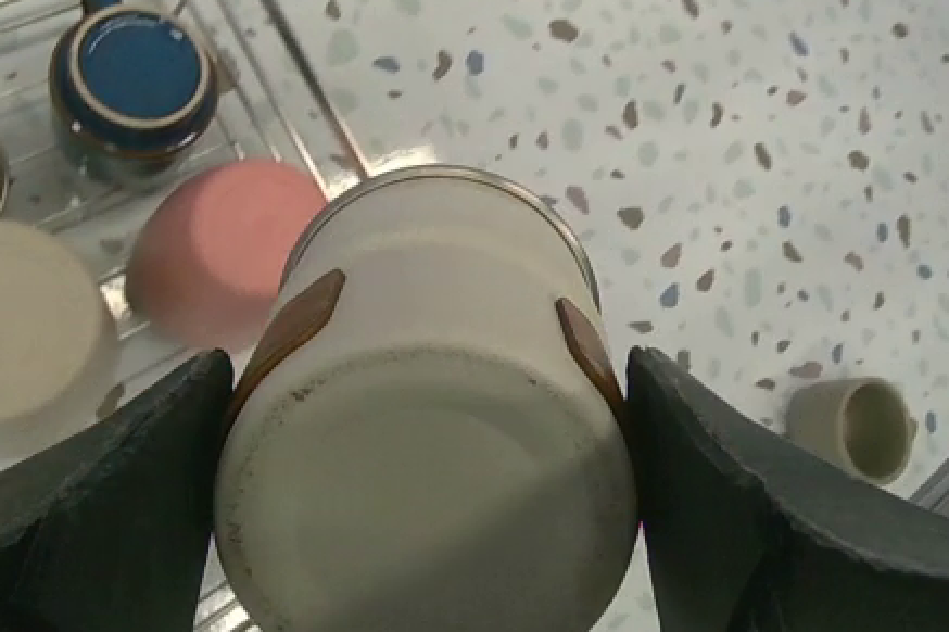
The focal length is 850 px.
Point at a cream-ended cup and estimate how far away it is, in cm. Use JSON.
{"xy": [428, 507], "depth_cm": 12.0}
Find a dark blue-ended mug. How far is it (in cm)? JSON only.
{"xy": [133, 83], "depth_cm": 31.9}
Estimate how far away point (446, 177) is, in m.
0.184
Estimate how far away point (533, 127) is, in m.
0.522
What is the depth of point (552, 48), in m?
0.540
